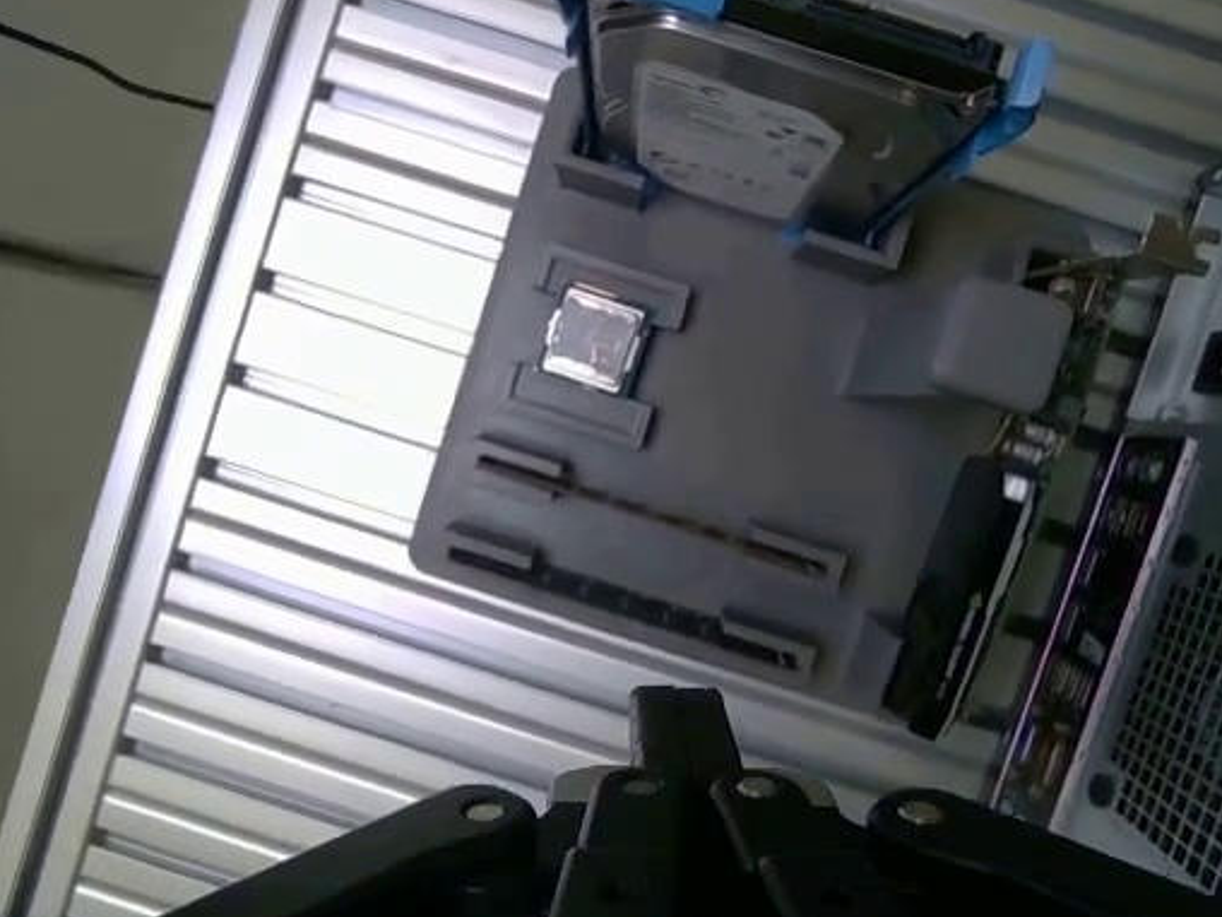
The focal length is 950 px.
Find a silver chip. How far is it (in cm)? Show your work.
Location: (595, 335)
Edges: (548, 323), (637, 353)
Size in pixels = sqrt((637 - 548)^2 + (353 - 323)^2) = 94 px
True size: about 3.5 cm
Depth = focal length * true size / size in pixels = 950 * 3.5 / 94 = 35.4 cm
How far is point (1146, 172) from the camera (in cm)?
36.9
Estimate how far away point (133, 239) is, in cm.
116.7
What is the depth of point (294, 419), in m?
0.38
